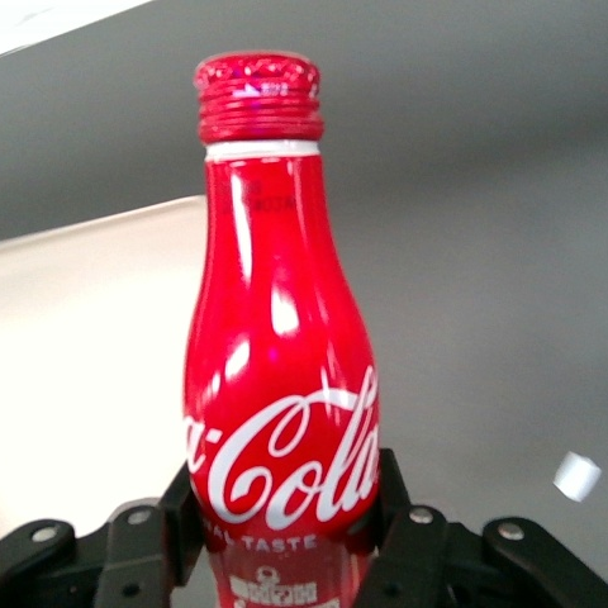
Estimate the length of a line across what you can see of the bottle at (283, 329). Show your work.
Actual size ≈ 4.2 cm
Opposite edges: (190, 329), (365, 329)
Apparent size = 365 - 190 = 175 px
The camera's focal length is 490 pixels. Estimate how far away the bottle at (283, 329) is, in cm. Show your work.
Depth = focal length × actual size / apparent size = 490 × 4.2 / 175 = 11.8 cm
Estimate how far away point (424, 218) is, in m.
0.35
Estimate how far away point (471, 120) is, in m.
0.34
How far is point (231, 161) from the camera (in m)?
0.11
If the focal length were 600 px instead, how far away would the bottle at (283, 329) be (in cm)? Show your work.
Depth = focal length × actual size / apparent size = 600 × 4.2 / 175 = 14.4 cm
